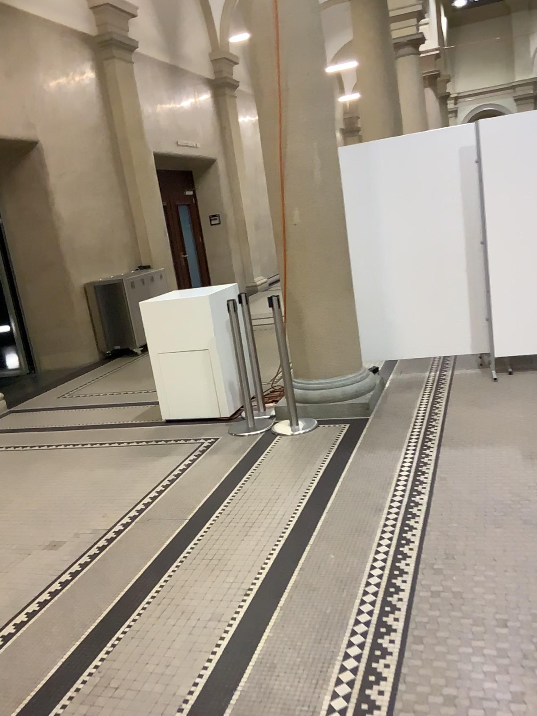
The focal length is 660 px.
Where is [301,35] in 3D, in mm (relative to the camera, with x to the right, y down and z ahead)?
(219, -2130, 4330)

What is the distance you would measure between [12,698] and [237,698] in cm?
79

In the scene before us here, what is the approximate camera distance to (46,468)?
180 inches

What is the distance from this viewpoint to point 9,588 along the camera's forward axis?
3012 millimetres

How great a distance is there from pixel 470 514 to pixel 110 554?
174 cm

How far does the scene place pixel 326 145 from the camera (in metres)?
4.55

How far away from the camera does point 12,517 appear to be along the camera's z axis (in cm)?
383

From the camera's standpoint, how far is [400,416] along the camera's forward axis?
4.58 m

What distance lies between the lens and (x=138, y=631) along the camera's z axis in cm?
254

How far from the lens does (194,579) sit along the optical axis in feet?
9.39

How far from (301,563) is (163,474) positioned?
1.51m

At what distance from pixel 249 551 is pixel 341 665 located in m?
0.91

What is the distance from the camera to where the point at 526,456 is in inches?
142

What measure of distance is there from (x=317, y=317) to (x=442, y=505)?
1873 mm

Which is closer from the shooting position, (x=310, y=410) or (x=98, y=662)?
(x=98, y=662)

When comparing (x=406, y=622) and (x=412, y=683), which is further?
(x=406, y=622)

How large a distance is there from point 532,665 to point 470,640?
21 centimetres

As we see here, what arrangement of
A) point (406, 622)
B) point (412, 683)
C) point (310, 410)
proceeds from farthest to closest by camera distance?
1. point (310, 410)
2. point (406, 622)
3. point (412, 683)

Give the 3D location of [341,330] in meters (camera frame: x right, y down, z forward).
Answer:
(0.53, -0.20, 4.74)

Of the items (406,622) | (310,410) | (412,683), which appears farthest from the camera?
(310,410)

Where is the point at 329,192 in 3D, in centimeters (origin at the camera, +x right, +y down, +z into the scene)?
(42, -116, 457)

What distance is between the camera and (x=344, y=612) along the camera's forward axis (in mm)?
2468
